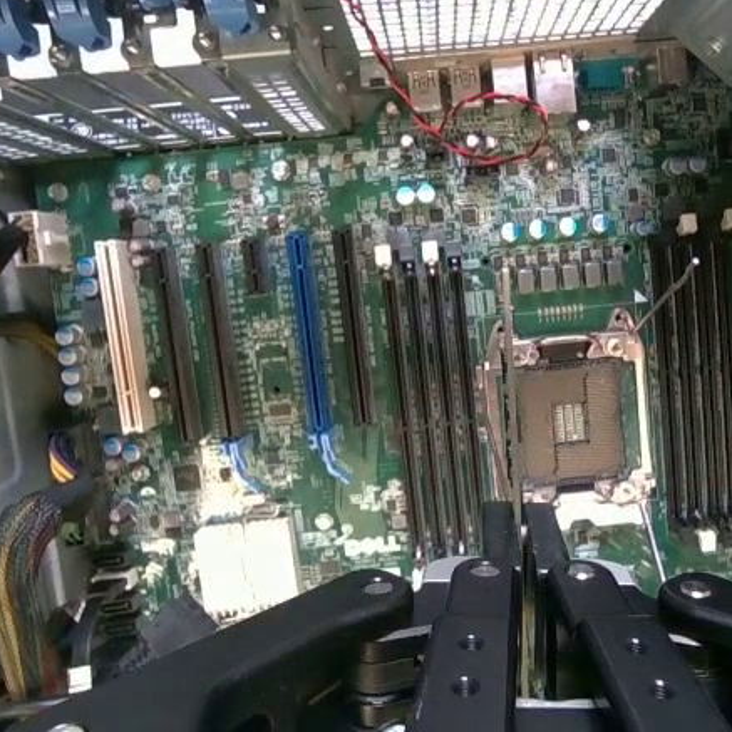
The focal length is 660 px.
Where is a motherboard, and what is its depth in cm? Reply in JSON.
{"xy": [339, 342], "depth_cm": 30.9}
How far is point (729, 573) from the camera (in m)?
0.327
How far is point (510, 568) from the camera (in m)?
0.113
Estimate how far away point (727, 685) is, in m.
0.097
